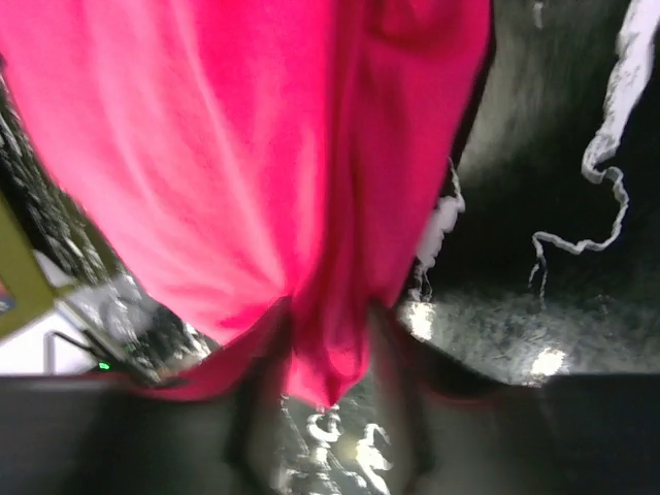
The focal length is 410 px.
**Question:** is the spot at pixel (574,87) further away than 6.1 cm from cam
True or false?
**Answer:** true

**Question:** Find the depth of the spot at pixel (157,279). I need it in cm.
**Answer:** 20.9 cm

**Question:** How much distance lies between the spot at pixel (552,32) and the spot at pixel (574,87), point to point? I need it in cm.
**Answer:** 1.2 cm

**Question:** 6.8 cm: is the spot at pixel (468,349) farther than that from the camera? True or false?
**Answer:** true

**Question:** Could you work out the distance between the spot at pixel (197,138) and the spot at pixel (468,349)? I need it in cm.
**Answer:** 12.5 cm

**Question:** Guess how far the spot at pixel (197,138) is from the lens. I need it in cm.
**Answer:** 15.2 cm

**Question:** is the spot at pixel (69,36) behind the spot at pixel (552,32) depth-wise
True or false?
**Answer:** true

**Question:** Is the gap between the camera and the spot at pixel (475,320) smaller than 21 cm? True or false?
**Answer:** true

